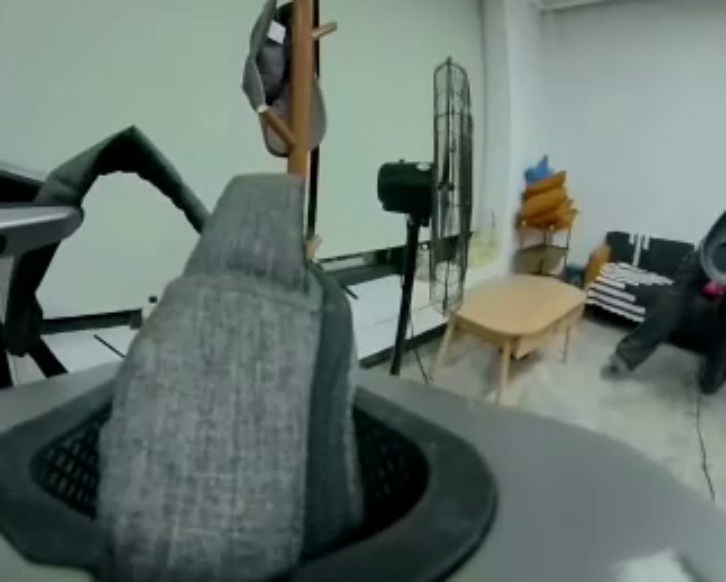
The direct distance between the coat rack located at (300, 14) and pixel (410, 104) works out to one hundred seventy-one centimetres.
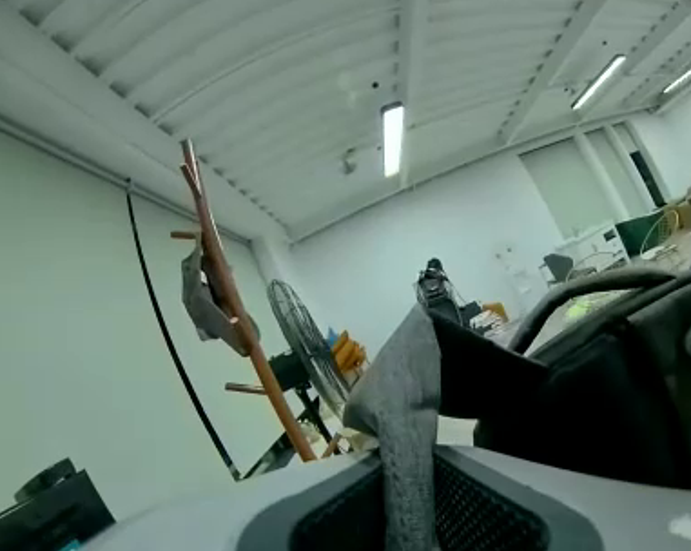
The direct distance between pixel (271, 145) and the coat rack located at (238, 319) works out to two hundred forty-seven centimetres.
